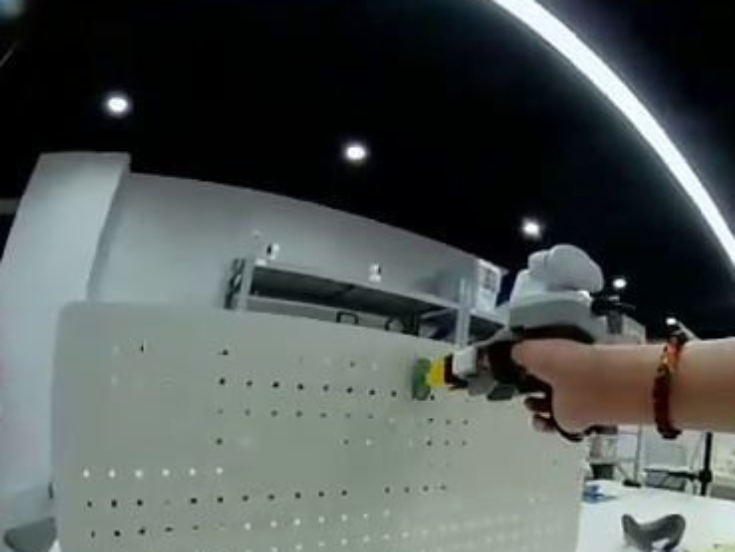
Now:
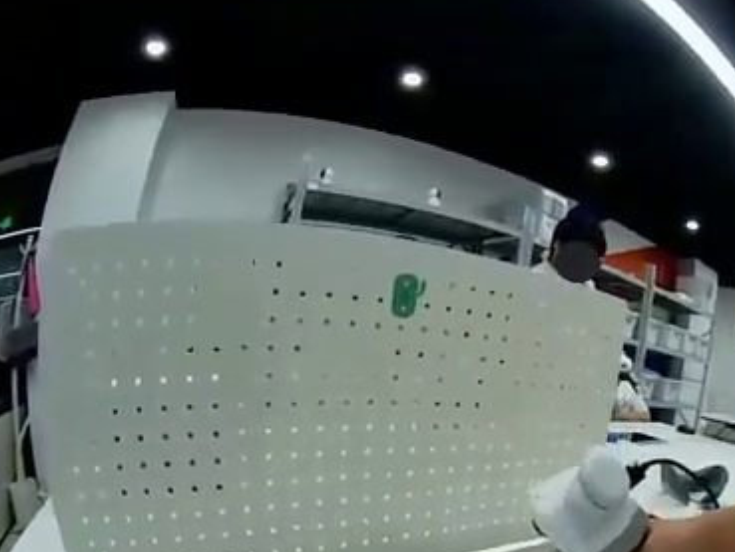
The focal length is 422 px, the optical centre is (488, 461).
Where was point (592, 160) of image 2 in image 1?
[523, 228]
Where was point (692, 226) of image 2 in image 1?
[619, 284]
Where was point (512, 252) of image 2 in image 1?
[450, 324]
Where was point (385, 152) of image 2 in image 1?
[326, 226]
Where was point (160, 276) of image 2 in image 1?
[186, 364]
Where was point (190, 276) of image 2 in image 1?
[217, 366]
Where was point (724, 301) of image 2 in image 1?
hidden
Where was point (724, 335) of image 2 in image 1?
hidden
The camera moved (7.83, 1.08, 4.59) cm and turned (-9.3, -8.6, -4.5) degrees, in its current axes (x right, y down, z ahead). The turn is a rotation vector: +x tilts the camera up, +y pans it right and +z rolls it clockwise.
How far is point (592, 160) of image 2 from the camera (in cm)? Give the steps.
Same point in image 1: (523, 228)
Lens distortion: too large to triangulate
Depth by eye ≈ 297.0 cm
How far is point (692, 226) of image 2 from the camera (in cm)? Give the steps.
Same point in image 1: (619, 284)
Lens distortion: too large to triangulate
Depth by eye ≈ 390.0 cm
